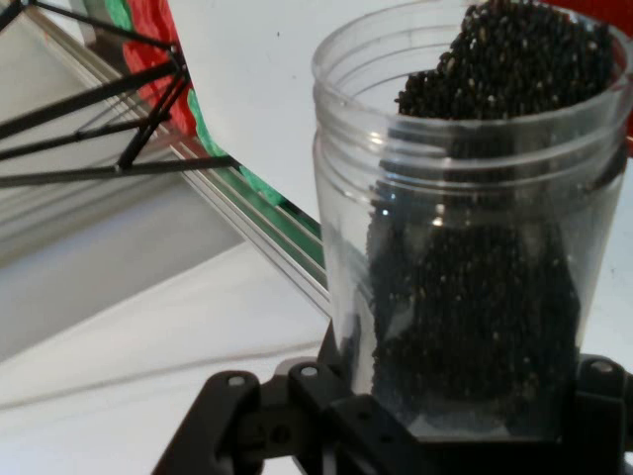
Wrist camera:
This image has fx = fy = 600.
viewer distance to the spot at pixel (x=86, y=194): 106.2 centimetres.
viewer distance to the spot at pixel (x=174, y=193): 105.7 centimetres.
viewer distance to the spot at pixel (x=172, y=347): 77.6 centimetres.
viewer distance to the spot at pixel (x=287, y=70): 51.8 centimetres.
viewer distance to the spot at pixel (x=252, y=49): 56.0 centimetres.
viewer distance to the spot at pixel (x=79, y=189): 107.4 centimetres.
